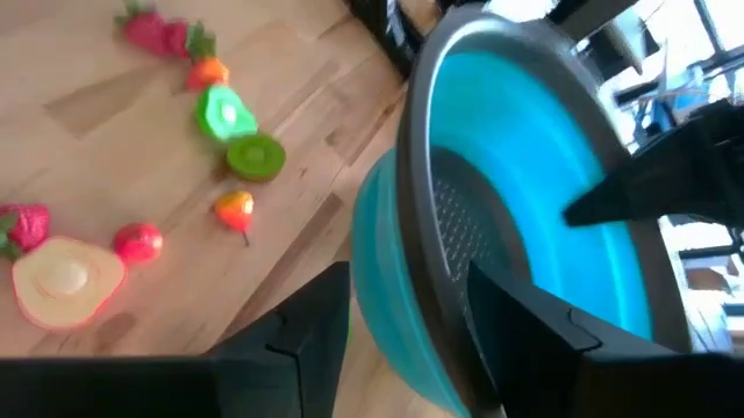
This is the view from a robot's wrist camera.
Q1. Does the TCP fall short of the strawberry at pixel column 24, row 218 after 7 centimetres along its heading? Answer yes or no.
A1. Yes

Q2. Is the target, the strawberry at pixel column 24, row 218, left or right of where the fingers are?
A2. left

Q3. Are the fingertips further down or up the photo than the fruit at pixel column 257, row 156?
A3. Down

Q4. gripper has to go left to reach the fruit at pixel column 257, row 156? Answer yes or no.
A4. Yes

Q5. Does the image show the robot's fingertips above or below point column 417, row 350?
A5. Above

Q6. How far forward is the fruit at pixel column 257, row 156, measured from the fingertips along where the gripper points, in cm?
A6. 23.6

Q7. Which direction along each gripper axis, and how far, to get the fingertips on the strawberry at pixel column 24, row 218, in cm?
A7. 23.5 left; 3.2 down; 12.1 forward

